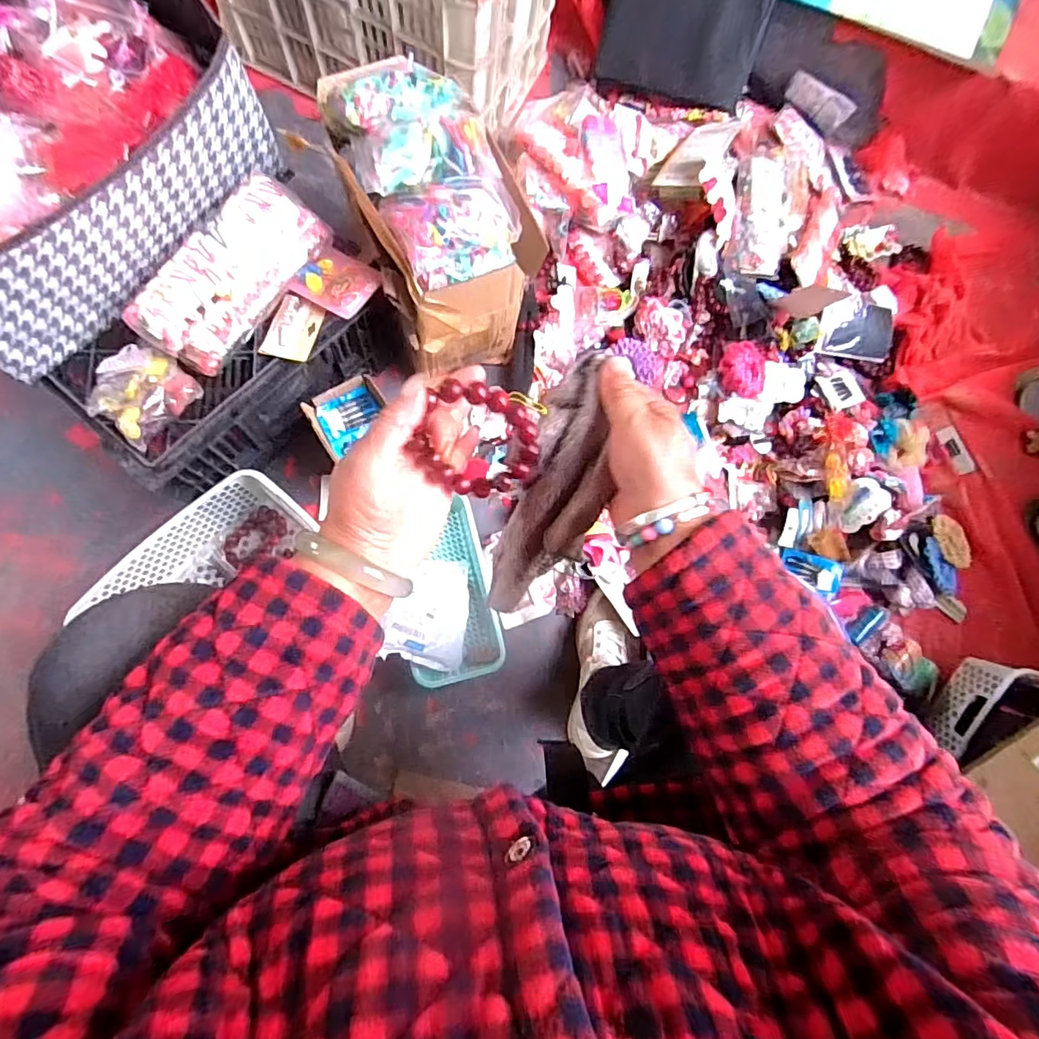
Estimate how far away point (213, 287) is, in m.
0.573
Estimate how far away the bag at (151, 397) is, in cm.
58.7
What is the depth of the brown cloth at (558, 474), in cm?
39.5
